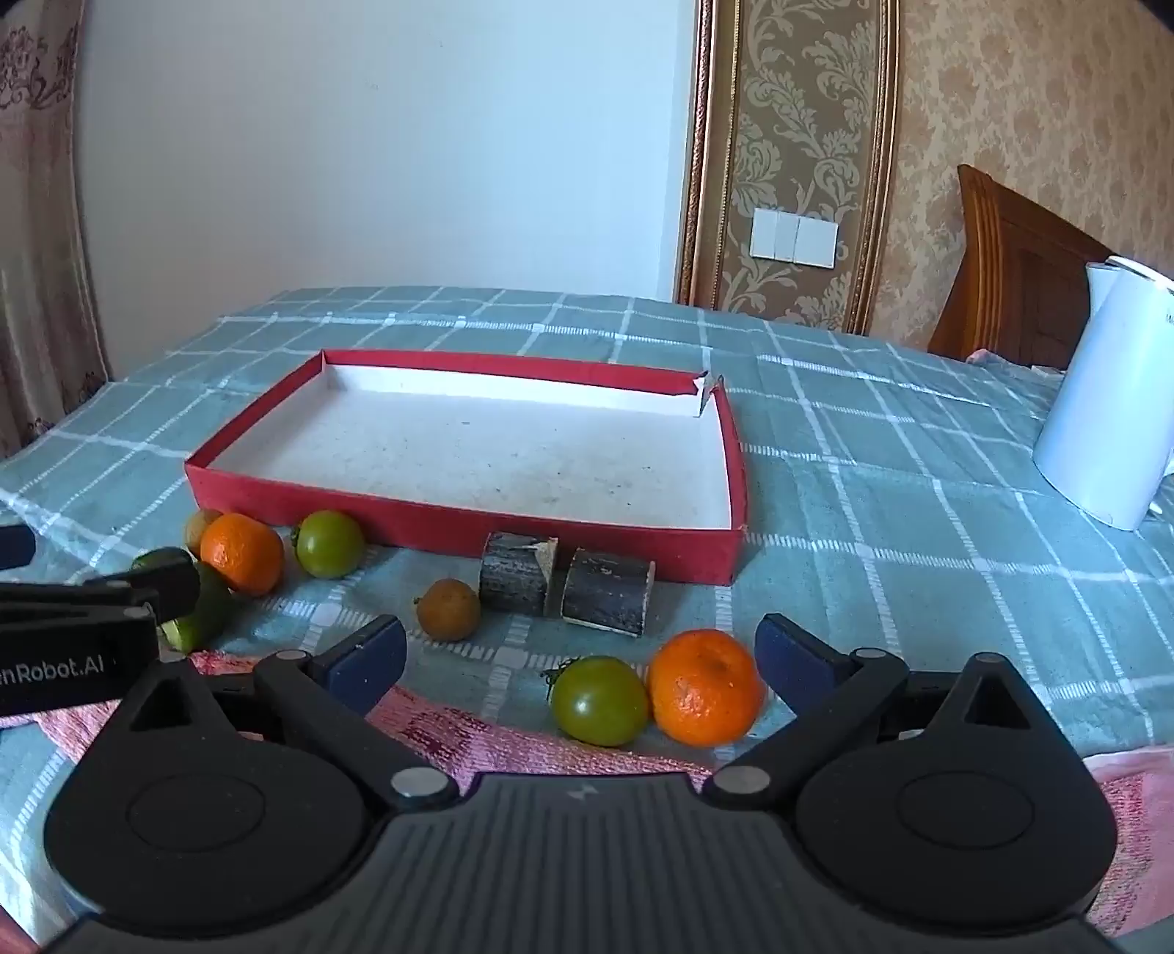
### Cutting the print down the middle and keeping only the right piece, would you still have most of the wooden headboard located at (1017, 303)?
yes

### Taking error as where the robot ended minus where it should be, in image x increasing rightward: if it should be at the orange located at (706, 693) but ended at the brown fruit located at (446, 610), is the error positive or negative?
negative

### In a mirrored copy of the camera image, which side of the brown fruit located at (446, 610) would the orange located at (706, 693) appear on: right or left?
left

